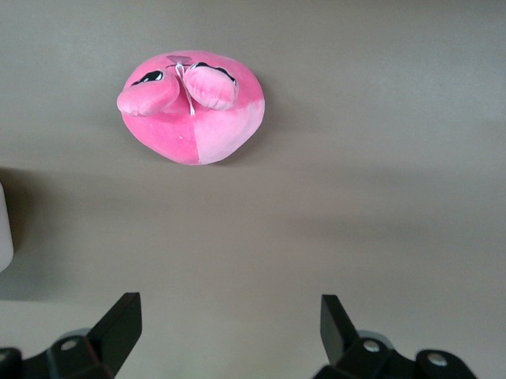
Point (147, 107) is 20.9 centimetres above the table.
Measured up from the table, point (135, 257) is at 0.0 centimetres.
